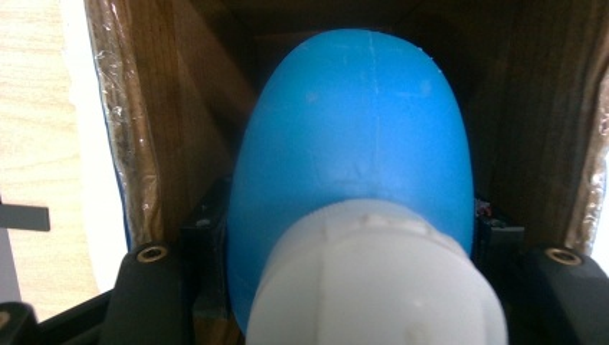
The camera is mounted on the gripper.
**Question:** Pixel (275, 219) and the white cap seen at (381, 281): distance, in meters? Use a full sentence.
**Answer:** The distance separating pixel (275, 219) and the white cap seen at (381, 281) is roughly 0.031 m.

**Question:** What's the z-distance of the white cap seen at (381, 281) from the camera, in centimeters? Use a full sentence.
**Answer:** In camera coordinates, the white cap seen at (381, 281) has a depth of 5.1 cm.

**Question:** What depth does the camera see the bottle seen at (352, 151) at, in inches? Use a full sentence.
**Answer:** The bottle seen at (352, 151) appears at a camera distance of 2.8 in.

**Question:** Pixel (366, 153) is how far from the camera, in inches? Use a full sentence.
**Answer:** Measured from the camera, pixel (366, 153) is 2.9 in away.

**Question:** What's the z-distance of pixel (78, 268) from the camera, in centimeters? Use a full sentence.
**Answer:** Pixel (78, 268) has a depth from the camera of 27.2 cm.

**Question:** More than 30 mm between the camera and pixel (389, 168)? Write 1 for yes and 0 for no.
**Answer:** 1

